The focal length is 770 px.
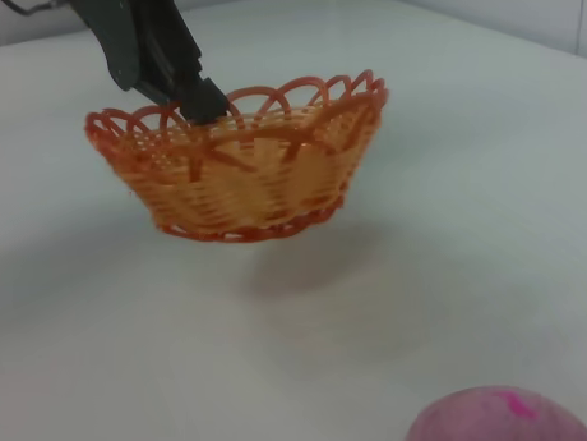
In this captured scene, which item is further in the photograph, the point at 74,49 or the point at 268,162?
the point at 74,49

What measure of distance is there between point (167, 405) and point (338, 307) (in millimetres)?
93

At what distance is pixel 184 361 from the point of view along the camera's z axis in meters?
0.329

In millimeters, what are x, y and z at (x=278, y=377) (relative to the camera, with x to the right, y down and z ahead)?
(-6, 64, 314)

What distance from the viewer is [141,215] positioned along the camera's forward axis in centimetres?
45.5

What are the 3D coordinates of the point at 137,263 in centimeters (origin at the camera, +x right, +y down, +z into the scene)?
(-8.2, 2.3, 40.5)

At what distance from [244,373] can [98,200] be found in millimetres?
204

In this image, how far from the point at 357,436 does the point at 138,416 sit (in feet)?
0.284

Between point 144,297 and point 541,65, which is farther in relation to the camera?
point 541,65

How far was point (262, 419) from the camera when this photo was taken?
0.962 feet

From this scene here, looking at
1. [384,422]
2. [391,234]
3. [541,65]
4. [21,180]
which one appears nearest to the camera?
[384,422]

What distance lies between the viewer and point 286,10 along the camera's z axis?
2.855 feet

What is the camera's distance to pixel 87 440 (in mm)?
291

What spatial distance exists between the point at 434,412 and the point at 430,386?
0.076m

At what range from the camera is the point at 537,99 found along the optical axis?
22.41 inches

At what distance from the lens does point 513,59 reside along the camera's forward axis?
0.653 meters

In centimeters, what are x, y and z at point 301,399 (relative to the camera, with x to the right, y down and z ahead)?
(0.3, 7.0, 30.1)

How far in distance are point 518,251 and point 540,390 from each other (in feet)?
0.345

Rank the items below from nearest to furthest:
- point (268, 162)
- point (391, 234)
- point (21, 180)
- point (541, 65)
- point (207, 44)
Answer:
point (268, 162)
point (391, 234)
point (21, 180)
point (541, 65)
point (207, 44)

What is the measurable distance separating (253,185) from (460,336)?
0.369 ft

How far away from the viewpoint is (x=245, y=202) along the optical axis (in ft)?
1.164

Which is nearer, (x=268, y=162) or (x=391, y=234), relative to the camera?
(x=268, y=162)

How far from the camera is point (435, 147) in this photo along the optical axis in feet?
1.661
